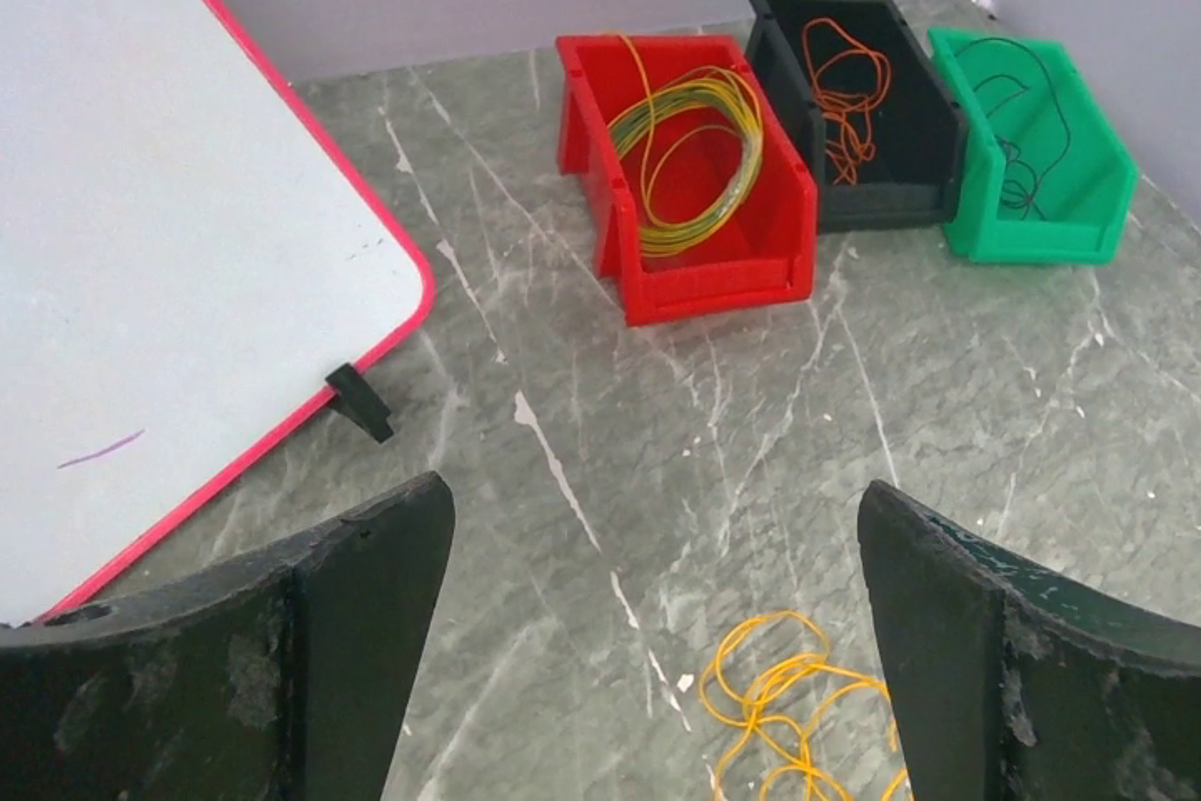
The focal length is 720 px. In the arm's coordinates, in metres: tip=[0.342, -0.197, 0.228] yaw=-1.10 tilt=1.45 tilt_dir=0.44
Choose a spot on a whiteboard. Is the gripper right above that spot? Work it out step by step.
Whiteboard: at (199, 267)
Spot straight below the gripper: (568, 688)
Gap right in the image: about -0.174 m
Gap up in the image: about 0.140 m
Image right, in the arm's axes = (cos(yaw), sin(yaw)) = (cos(-1.10), sin(-1.10)) = (0.454, -0.891)
Image up, in the arm's axes = (-sin(yaw), cos(yaw)) = (0.891, 0.454)
Move = gap right * image right + gap up * image up = -0.174 * (0.454, -0.891) + 0.140 * (0.891, 0.454) = (0.046, 0.219) m
New position = tip + move = (0.342, -0.197) + (0.046, 0.219) = (0.388, 0.022) m
Length of the move = sqrt(0.046^2 + 0.219^2) = 0.224 m
Lined up (within 0.02 m)? 0.224 >= 0.02, so no
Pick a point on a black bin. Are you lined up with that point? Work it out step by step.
Black bin: at (903, 196)
Spot straight below the gripper: (568, 688)
Gap right in the image: about 0.195 m
Gap up in the image: about 0.320 m
Image right, in the arm's axes = (cos(yaw), sin(yaw)) = (cos(-1.10), sin(-1.10)) = (0.454, -0.891)
Image up, in the arm's axes = (-sin(yaw), cos(yaw)) = (0.891, 0.454)
Move = gap right * image right + gap up * image up = 0.195 * (0.454, -0.891) + 0.320 * (0.891, 0.454) = (0.374, -0.028) m
New position = tip + move = (0.342, -0.197) + (0.374, -0.028) = (0.716, -0.225) m
Length of the move = sqrt(0.374^2 + (-0.028)^2) = 0.375 m
Lined up (within 0.02 m)? 0.375 >= 0.02, so no
